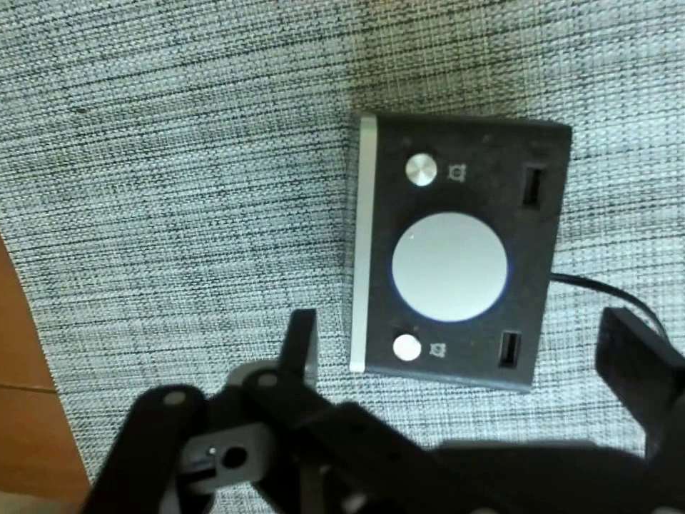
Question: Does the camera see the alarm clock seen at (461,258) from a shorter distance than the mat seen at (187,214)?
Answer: yes

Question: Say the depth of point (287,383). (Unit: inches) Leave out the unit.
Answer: 4.5

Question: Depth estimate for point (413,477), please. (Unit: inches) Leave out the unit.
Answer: 3.1

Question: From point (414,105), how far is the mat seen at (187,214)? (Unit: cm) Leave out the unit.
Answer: 12.2

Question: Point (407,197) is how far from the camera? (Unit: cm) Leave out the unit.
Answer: 17.2

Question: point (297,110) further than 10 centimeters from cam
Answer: yes

